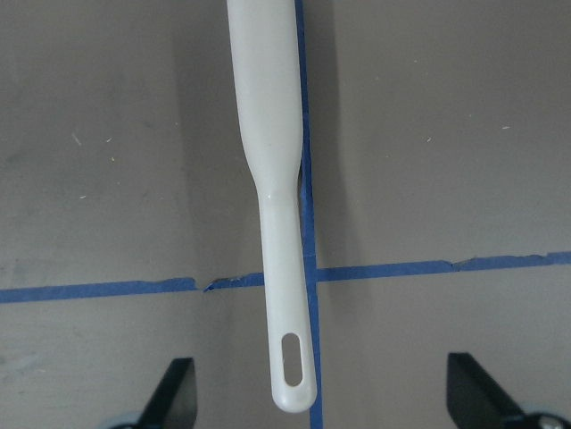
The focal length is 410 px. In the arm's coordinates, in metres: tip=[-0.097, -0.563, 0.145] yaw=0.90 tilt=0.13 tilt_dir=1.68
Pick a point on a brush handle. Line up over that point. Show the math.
Brush handle: at (262, 24)
Spot straight below the gripper: (299, 319)
Error right in the picture: about -0.016 m
Error up in the picture: about 0.166 m
Picture right, in the arm's axes = (cos(yaw), sin(yaw)) = (cos(0.90), sin(0.90)) = (0.622, 0.783)
Picture up, in the arm's axes = (-sin(yaw), cos(yaw)) = (-0.783, 0.622)
Move = error right * picture right + error up * picture up = -0.016 * (0.622, 0.783) + 0.166 * (-0.783, 0.622) = (-0.140, 0.091) m
Target = tip + move = (-0.097, -0.563) + (-0.140, 0.091) = (-0.237, -0.472) m
Distance to move = sqrt((-0.140)^2 + 0.091^2) = 0.167 m
Already lined up (within 0.02 m)? 0.167 >= 0.02, so no
